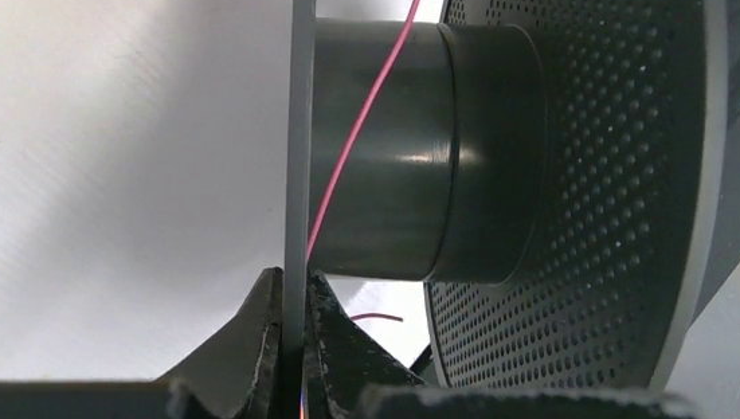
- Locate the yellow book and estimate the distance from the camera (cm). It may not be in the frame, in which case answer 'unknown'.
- unknown
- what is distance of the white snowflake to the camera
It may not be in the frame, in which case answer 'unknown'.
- unknown
